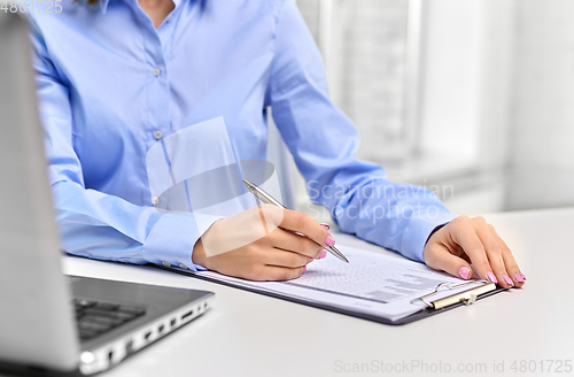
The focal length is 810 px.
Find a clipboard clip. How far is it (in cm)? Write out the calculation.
Pixel: (458, 295)
Edge pixels: (411, 302), (495, 286)
Span in pixels = √((495 − 411)² + (302 − 286)²) = 86 px
Physical span ≈ 7.9 cm
Distance from the camera = focal length × physical span ÷ span in pixels = 810 × 7.9 ÷ 86 = 74.4 cm
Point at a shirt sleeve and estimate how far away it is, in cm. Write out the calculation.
Pixel: (98, 208)
Edge pixels: (29, 17), (157, 263)
Span in pixels = √((157 − 29)² + (263 − 17)²) = 277 px
Physical span ≈ 30.3 cm
Distance from the camera = focal length × physical span ÷ span in pixels = 810 × 30.3 ÷ 277 = 88.6 cm
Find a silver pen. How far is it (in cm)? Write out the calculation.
Pixel: (280, 205)
Edge pixels: (243, 179), (348, 262)
Span in pixels = √((348 − 243)² + (262 − 179)²) = 134 px
Physical span ≈ 13.4 cm
Distance from the camera = focal length × physical span ÷ span in pixels = 810 × 13.4 ÷ 134 = 81.0 cm
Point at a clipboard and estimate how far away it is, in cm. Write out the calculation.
Pixel: (418, 315)
Edge pixels: (156, 267), (501, 291)
Span in pixels = √((501 − 156)² + (291 − 267)²) = 346 px
Physical span ≈ 31.6 cm
Distance from the camera = focal length × physical span ÷ span in pixels = 810 × 31.6 ÷ 346 = 74.0 cm
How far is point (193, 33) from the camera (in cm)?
107.4
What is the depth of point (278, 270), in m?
0.79
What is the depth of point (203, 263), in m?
0.83
